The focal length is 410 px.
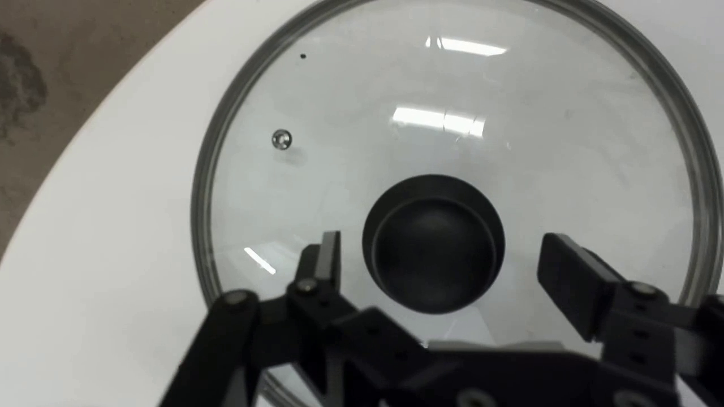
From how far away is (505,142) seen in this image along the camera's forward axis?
201 mm

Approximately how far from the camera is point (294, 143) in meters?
0.22

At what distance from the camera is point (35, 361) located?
26.4cm

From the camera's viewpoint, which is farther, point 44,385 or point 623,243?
point 44,385

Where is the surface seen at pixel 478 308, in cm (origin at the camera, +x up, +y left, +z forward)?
(-5.4, -6.1, 21.7)

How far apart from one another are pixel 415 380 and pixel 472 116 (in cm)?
15.1

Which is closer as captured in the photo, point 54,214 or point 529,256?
point 529,256

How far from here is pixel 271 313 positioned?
0.371 ft

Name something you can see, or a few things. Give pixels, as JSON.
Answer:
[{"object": "black knob", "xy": [435, 265]}]

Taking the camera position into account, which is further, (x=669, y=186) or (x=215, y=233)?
(x=215, y=233)

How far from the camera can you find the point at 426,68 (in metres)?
0.20

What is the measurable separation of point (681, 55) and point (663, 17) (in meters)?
0.02

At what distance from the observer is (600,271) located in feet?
0.43

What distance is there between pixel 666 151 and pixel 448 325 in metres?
0.13

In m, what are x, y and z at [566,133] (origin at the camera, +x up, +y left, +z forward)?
(0.034, -0.097, 0.197)

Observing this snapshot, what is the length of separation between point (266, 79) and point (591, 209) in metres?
0.17

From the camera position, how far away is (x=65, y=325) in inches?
10.13

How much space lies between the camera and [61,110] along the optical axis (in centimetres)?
107.3
